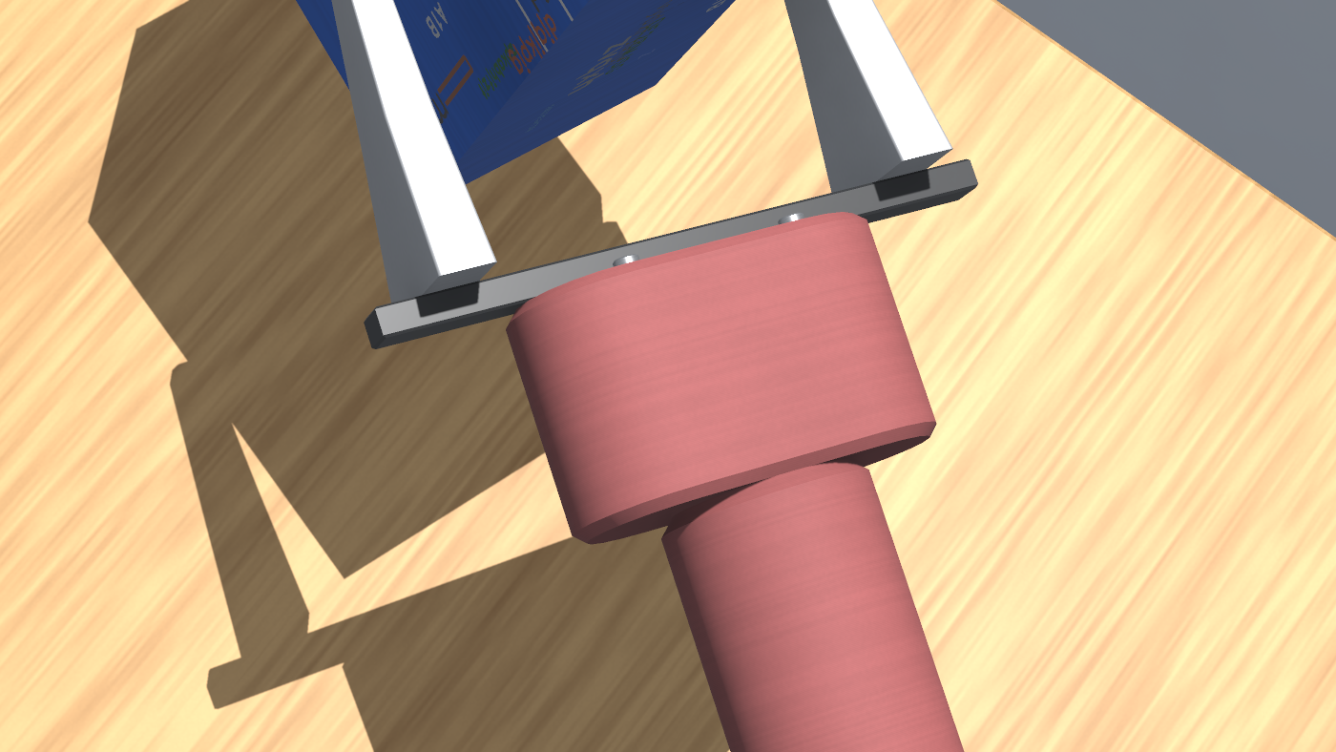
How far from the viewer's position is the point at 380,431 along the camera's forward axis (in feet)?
2.17

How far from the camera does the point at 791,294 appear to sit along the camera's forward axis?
0.53 metres

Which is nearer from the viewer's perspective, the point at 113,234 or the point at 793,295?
the point at 793,295

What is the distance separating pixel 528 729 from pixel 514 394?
0.255 ft

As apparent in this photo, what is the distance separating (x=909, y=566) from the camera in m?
0.66

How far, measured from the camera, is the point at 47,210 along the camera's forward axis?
0.67m

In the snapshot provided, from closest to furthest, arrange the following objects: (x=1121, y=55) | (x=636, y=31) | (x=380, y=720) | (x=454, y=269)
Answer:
1. (x=454, y=269)
2. (x=636, y=31)
3. (x=380, y=720)
4. (x=1121, y=55)

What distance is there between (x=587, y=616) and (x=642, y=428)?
0.458 ft

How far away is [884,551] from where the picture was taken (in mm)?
531

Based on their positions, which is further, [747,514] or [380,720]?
[380,720]

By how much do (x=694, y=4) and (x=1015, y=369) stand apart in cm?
15.0

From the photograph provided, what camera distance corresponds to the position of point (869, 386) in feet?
1.75

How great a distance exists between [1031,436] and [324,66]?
187mm

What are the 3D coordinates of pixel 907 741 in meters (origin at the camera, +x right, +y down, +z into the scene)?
(0.043, 0.065, 0.519)

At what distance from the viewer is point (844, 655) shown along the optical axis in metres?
0.52

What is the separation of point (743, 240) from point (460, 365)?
149 mm

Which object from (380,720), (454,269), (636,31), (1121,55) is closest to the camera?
(454,269)

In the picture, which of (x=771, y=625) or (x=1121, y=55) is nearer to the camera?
(x=771, y=625)

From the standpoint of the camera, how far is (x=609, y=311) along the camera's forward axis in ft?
1.72

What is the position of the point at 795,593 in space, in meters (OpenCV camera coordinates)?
(0.023, 0.039, 0.520)

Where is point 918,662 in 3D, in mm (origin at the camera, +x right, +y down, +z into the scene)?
(45, 52, 527)

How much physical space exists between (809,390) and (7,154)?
23.4 centimetres

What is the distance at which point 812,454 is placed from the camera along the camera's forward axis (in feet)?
1.73
